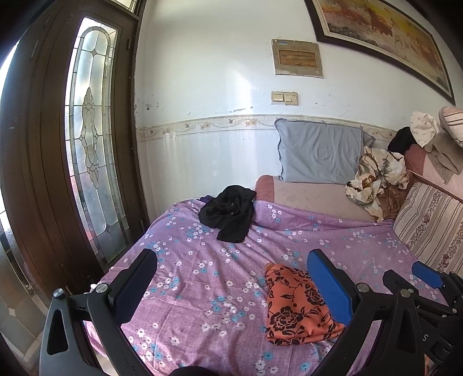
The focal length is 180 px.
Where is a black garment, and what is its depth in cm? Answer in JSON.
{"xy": [230, 212], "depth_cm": 90.3}
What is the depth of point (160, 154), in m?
1.21
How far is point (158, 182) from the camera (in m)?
1.30
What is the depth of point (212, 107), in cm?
104.6
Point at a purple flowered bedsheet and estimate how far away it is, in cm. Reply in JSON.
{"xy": [201, 312], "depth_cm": 41.2}
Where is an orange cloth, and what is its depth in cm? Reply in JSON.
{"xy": [298, 316], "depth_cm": 33.2}
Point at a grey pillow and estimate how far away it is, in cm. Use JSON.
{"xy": [315, 151], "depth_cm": 91.3}
